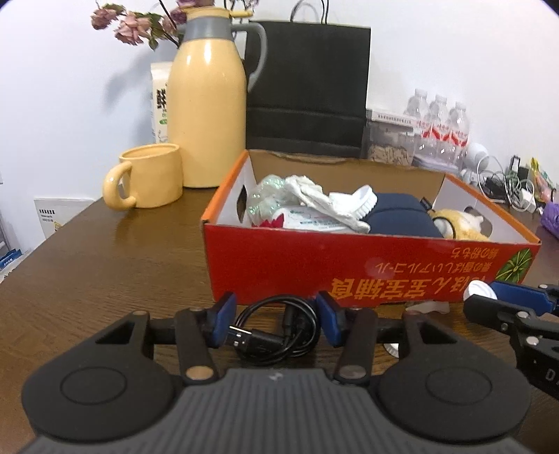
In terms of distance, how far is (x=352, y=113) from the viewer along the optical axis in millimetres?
474

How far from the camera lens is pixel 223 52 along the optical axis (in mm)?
337

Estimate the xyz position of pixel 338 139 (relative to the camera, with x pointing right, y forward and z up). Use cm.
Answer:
(12.6, 50.4, 19.3)

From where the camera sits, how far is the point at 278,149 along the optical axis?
1.735 ft

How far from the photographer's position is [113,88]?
1.880 ft

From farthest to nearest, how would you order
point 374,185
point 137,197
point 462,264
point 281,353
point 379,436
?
point 374,185, point 137,197, point 462,264, point 281,353, point 379,436

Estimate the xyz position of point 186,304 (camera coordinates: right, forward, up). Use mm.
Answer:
(-73, 195, -57)

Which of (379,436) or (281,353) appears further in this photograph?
(281,353)

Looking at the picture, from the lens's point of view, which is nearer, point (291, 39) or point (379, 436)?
point (379, 436)

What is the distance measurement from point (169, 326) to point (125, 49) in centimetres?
80.8

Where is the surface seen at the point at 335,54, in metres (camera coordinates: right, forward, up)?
(0.116, 0.423, 0.356)

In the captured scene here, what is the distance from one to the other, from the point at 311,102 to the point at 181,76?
0.866 feet

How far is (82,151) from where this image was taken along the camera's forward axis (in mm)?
670

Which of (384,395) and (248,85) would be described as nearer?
(384,395)

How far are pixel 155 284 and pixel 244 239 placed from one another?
0.110 meters

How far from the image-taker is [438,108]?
52.0cm

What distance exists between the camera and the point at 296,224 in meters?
0.225

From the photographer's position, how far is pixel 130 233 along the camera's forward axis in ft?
0.935

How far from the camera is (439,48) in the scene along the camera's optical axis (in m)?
0.454

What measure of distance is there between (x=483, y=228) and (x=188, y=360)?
14.28 inches

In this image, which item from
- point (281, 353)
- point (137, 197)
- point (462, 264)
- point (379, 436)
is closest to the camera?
point (379, 436)

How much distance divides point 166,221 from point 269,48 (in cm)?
40.4

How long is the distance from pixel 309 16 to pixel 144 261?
2.069 feet
